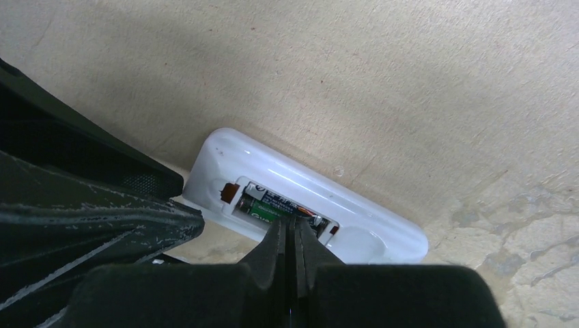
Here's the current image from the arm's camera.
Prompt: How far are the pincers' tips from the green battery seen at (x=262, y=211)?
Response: approx 1.5 cm

